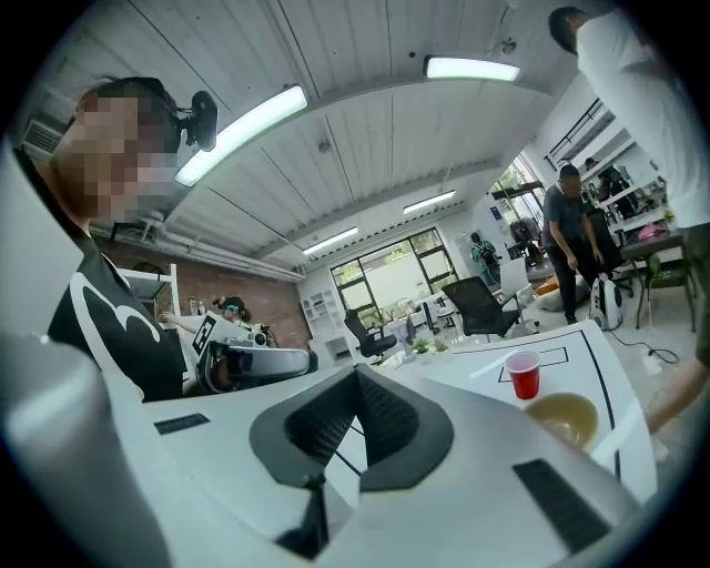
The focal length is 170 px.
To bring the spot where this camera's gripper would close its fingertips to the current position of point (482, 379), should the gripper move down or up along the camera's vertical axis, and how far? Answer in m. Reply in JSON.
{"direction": "down", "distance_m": 0.188}

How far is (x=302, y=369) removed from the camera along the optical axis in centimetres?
15.2

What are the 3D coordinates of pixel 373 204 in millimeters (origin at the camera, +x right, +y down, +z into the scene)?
(325, -1420, 2820)

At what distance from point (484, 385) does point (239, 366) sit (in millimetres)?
486

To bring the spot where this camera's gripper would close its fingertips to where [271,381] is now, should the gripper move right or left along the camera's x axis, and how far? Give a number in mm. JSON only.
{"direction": "left", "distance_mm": 82}

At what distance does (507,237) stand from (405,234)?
10.315 ft

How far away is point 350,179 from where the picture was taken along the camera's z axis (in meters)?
2.270

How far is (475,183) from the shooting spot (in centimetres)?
317.8

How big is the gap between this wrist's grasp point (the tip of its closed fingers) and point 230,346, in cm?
14.9

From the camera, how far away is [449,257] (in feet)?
14.022

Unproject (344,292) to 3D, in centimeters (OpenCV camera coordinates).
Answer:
(-29.5, 22.9, 459.9)

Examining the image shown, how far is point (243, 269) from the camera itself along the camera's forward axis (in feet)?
9.033

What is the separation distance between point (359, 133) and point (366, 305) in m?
3.741

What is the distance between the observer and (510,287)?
1632 mm

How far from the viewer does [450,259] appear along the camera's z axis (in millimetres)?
4249

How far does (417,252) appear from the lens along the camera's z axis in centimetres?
441.7

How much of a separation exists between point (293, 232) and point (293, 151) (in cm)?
166.7

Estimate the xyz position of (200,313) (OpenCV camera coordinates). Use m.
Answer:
(-1.642, 0.312, 1.390)

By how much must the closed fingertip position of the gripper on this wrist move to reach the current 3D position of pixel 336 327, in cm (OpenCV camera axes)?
(-48.1, 110.7, 422.7)

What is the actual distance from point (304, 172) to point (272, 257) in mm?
2321

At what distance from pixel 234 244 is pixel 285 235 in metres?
0.965

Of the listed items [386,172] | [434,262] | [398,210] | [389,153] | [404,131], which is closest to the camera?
[404,131]

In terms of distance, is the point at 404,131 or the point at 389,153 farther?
the point at 389,153

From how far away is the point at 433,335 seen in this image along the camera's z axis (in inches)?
120.84

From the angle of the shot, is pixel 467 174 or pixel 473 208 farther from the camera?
pixel 473 208

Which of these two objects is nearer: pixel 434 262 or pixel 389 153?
pixel 389 153

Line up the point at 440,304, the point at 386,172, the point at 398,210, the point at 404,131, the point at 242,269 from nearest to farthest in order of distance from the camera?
the point at 404,131 < the point at 386,172 < the point at 242,269 < the point at 440,304 < the point at 398,210
